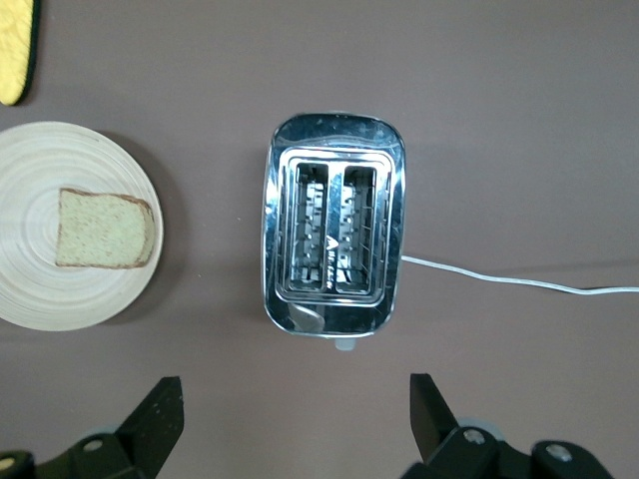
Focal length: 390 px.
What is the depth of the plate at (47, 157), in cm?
57.9
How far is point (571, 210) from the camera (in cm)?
59.9
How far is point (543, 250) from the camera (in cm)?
60.4
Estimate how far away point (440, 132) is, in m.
0.59
